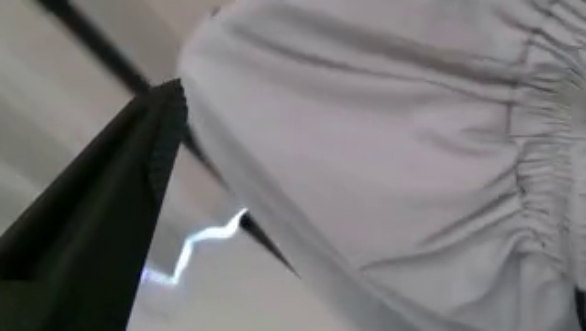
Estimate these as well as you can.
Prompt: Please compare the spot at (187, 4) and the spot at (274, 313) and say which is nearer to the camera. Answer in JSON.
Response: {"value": "spot at (187, 4)"}

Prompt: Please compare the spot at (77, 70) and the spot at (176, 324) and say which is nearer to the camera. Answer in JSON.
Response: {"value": "spot at (77, 70)"}

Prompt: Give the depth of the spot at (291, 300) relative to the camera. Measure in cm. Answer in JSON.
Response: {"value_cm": 152}

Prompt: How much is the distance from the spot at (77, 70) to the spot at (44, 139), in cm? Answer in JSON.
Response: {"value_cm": 21}

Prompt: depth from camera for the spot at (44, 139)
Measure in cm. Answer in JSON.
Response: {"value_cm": 141}

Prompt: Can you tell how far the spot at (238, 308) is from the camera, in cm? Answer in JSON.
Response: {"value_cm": 159}

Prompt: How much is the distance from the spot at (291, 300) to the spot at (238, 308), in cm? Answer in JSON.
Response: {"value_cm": 16}

